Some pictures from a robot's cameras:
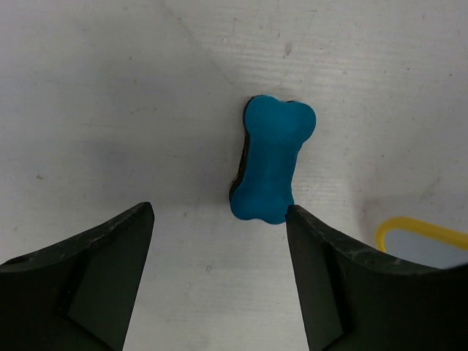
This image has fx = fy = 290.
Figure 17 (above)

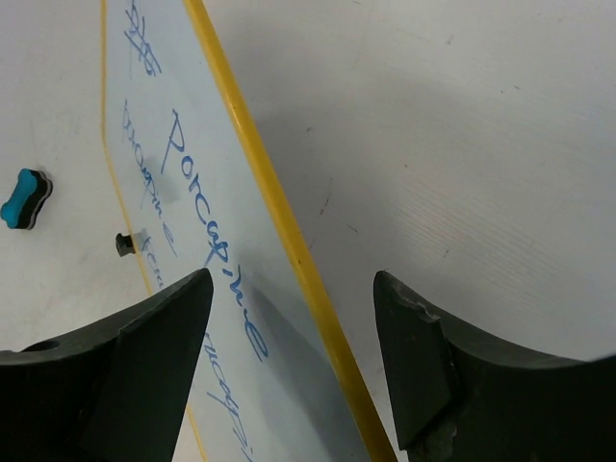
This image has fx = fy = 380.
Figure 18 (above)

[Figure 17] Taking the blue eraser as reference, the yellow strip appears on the right side in the photo.
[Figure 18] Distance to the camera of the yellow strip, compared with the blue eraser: closer.
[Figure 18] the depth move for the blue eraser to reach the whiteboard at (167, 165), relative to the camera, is closer
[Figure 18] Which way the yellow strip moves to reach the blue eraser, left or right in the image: left.
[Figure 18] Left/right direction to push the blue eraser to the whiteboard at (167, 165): right.
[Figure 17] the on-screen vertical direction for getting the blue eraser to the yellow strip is down
